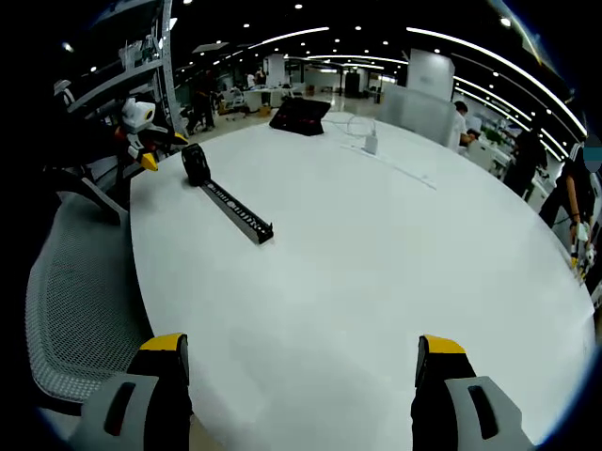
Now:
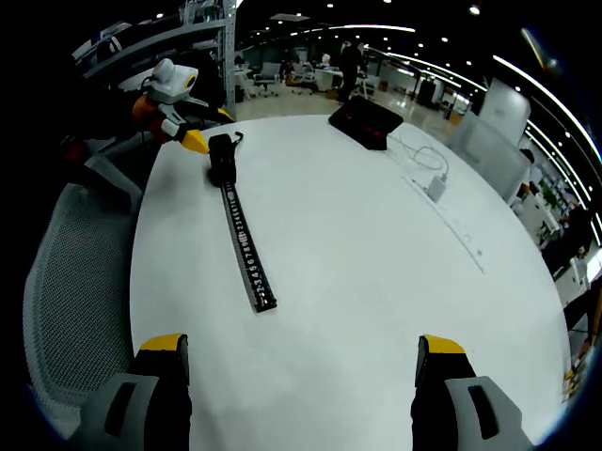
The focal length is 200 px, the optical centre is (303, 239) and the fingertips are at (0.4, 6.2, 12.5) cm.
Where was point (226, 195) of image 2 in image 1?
[207, 187]
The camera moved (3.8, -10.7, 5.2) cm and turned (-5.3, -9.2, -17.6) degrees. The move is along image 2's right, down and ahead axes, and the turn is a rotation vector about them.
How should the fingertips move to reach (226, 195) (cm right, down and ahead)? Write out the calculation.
Same point in image 1: (207, 187)
Lens distortion: too large to triangulate
Estimated depth ≈ 30.7 cm
Right of the camera ≈ -12.7 cm
Down from the camera ≈ -7.2 cm
From the fingertips = (right, down, depth) - fingertips = (-12.7, -7.2, 30.7) - (0.4, 6.2, 12.5) = (-13.1, -13.4, 18.2) cm
Would closing now pinch that exact spot? no
